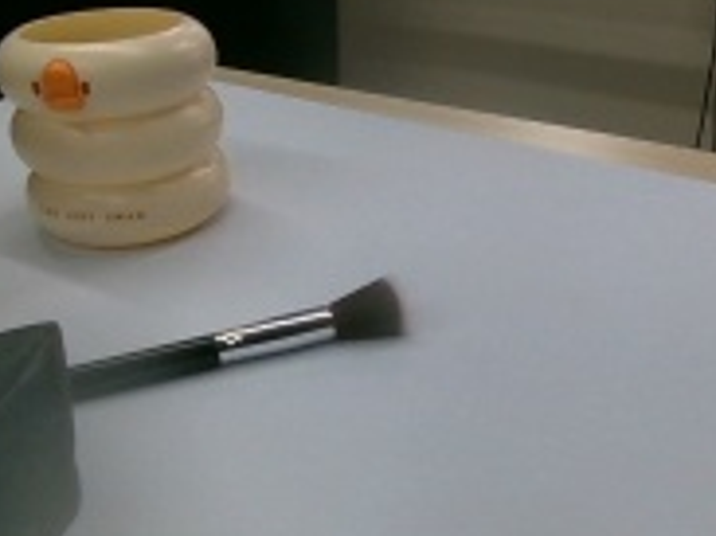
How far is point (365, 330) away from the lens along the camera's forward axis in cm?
33.8

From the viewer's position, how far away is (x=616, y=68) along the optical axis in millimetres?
1581

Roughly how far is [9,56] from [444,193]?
22.3cm

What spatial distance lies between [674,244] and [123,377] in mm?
255

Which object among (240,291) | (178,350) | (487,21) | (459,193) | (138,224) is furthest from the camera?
(487,21)

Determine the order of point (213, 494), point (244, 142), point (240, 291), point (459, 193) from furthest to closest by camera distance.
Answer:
1. point (244, 142)
2. point (459, 193)
3. point (240, 291)
4. point (213, 494)

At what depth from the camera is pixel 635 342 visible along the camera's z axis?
0.325 metres

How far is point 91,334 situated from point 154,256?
7.0cm

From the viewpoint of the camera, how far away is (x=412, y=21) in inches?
71.95

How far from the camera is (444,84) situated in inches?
72.17

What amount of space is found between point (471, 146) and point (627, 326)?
0.222 metres

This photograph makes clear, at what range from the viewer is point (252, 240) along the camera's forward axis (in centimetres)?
42.6

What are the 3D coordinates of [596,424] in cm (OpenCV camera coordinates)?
(8.1, 5.3, 28.2)

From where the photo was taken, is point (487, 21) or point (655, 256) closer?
point (655, 256)

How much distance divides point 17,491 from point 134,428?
0.229 meters

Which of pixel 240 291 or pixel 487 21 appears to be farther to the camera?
pixel 487 21

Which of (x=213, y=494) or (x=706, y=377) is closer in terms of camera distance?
(x=213, y=494)

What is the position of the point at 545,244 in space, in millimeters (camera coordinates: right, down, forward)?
(90, -11, 405)

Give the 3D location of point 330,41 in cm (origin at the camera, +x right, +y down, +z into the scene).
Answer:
(-5.0, -43.0, 163.5)

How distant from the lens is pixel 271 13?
1543 millimetres

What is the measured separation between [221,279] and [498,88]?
146.0 cm

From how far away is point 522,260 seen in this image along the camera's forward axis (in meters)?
0.393

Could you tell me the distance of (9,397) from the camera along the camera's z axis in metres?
0.075
